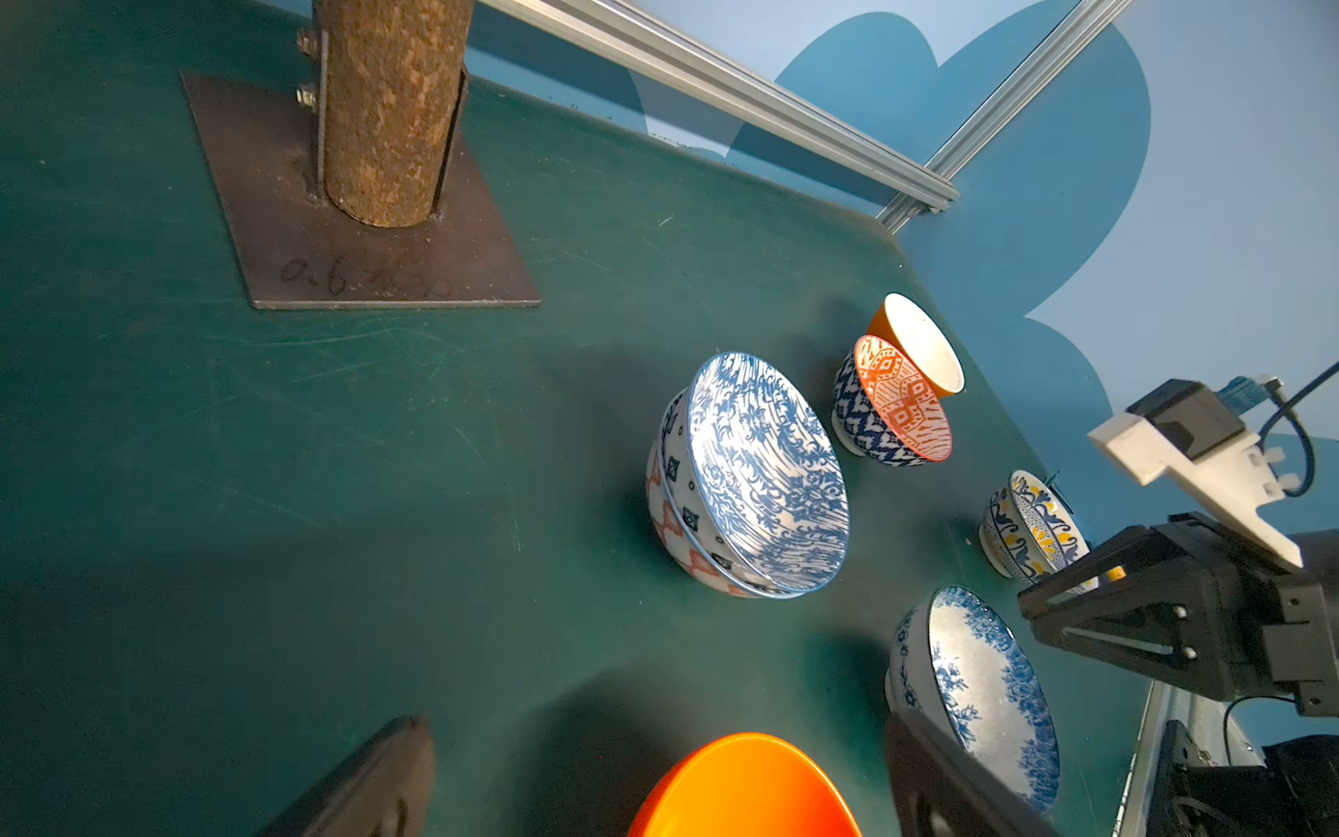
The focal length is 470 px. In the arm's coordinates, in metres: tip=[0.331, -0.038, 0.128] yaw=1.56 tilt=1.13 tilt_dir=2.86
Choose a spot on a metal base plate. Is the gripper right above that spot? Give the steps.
Metal base plate: pixel (318, 259)
Going straight down, the gripper lands at: (510, 747)
Offset right in the image ≈ -0.125 m
Offset up in the image ≈ 0.184 m
Image right, in the arm's axes = (cos(yaw), sin(yaw)) = (cos(1.56), sin(1.56)) = (0.011, 1.000)
Image up, in the arm's axes = (-sin(yaw), cos(yaw)) = (-1.000, 0.011)
Move = offset right × image right + offset up × image up = -0.125 × (0.011, 1.000) + 0.184 × (-1.000, 0.011) = (-0.185, -0.123) m
New position = tip + move = (0.331, -0.038) + (-0.185, -0.123) = (0.146, -0.161) m
Length of the move = √((-0.185)² + (-0.123)²) = 0.222 m
Lined up (within 0.02 m)? 0.222 ≥ 0.02, so no
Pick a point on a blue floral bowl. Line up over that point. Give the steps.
Blue floral bowl: pixel (959, 669)
Going straight down, the gripper lands at: (510, 747)
Offset right in the image ≈ 0.283 m
Offset up in the image ≈ 0.046 m
Image right, in the arm's axes = (cos(yaw), sin(yaw)) = (cos(1.56), sin(1.56)) = (0.011, 1.000)
Image up, in the arm's axes = (-sin(yaw), cos(yaw)) = (-1.000, 0.011)
Move = offset right × image right + offset up × image up = 0.283 × (0.011, 1.000) + 0.046 × (-1.000, 0.011) = (-0.043, 0.284) m
New position = tip + move = (0.331, -0.038) + (-0.043, 0.284) = (0.288, 0.246) m
Length of the move = √((-0.043)² + 0.284²) = 0.287 m
Lined up already (within 0.02 m)? 0.287 ≥ 0.02, so no
